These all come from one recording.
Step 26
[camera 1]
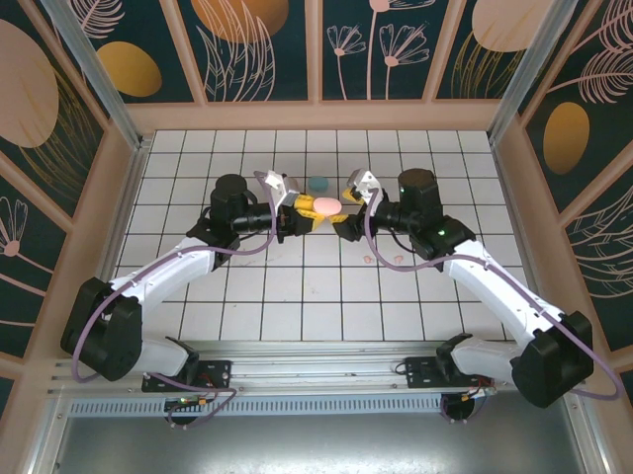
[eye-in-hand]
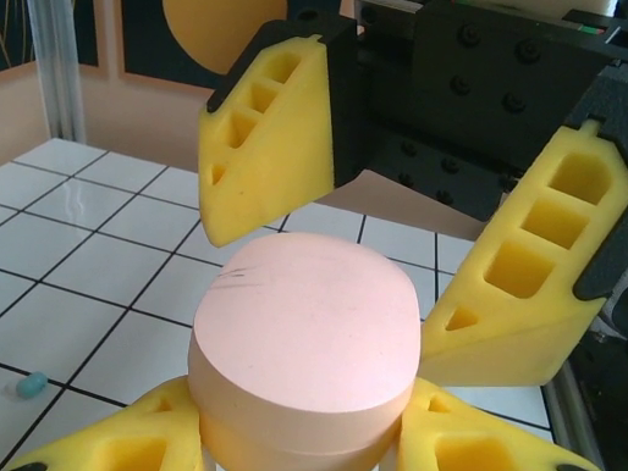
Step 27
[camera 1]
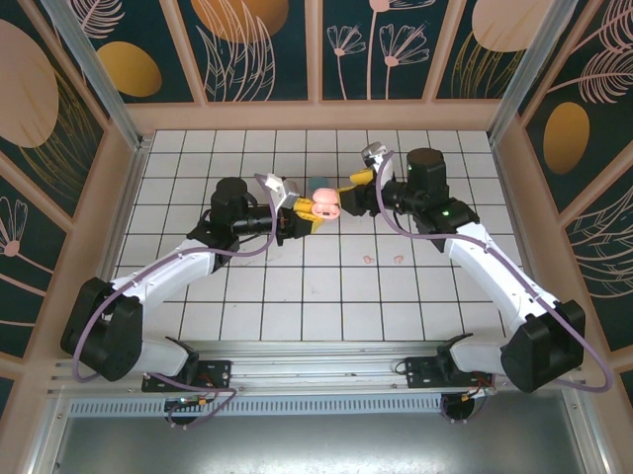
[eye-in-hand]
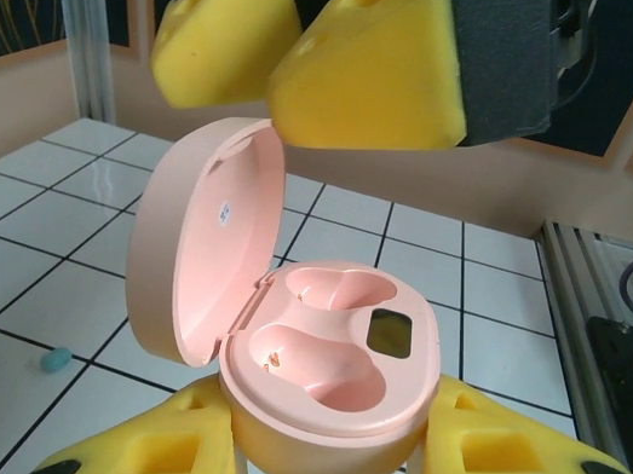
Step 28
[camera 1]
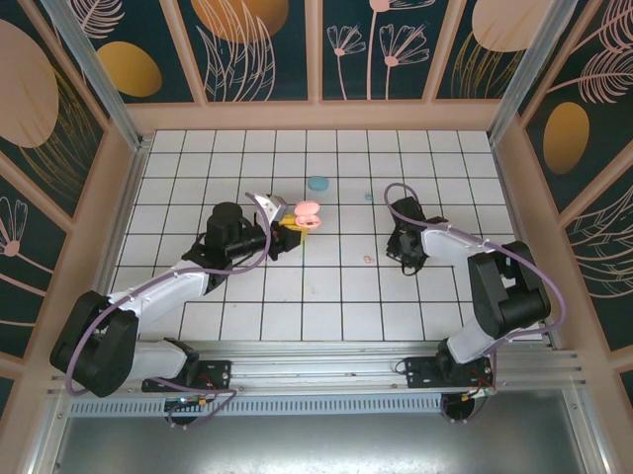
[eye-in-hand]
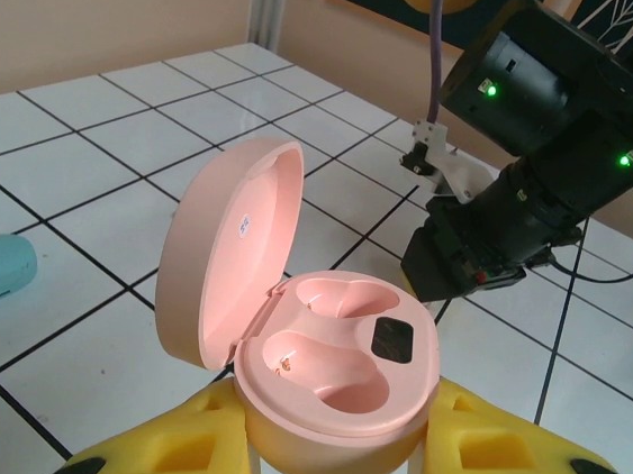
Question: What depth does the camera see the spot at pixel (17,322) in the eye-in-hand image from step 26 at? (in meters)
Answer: Close to 0.420 metres.

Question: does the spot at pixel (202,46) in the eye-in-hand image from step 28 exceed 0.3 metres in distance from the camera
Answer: yes

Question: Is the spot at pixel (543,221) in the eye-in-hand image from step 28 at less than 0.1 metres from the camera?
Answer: no

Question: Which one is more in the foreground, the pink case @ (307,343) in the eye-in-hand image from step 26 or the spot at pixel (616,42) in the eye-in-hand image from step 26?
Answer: Should be the pink case @ (307,343) in the eye-in-hand image from step 26.

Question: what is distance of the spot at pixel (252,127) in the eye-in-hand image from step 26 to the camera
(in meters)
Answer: 0.138 metres from the camera.

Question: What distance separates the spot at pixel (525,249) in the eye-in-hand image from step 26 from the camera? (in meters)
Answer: That's 0.101 metres.

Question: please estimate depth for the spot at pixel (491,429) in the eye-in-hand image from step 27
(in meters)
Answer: It's roughly 0.070 metres from the lens.

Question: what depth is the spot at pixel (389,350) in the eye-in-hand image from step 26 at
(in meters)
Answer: I'd estimate 0.077 metres.

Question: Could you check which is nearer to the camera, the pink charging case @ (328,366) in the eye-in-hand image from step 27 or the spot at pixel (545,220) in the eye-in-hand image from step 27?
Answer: It's the pink charging case @ (328,366) in the eye-in-hand image from step 27.

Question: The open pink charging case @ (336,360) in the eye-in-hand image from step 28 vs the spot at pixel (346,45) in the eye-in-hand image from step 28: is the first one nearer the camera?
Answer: yes

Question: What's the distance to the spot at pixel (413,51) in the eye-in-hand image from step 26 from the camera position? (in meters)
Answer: Roughly 0.148 metres.

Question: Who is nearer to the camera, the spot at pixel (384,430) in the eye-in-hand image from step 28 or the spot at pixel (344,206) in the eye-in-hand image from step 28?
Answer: The spot at pixel (384,430) in the eye-in-hand image from step 28 is in front.

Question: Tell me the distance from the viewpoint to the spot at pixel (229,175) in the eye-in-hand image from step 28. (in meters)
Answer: 0.076 metres or so.

